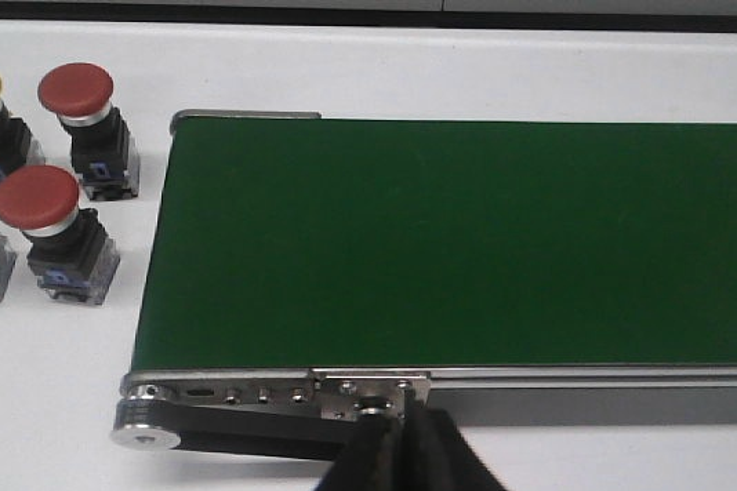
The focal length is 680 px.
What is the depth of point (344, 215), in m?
0.337
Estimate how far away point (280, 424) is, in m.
0.291
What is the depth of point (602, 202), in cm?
34.9
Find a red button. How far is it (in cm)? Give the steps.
Pixel: (73, 90)
Edge pixels: (39, 90), (112, 90)
Size in pixels = 112 - 39 = 73 px
Physical size ≈ 3.7 cm
Depth = focal length × physical size / size in pixels = 680 × 3.7 / 73 = 34.5 cm
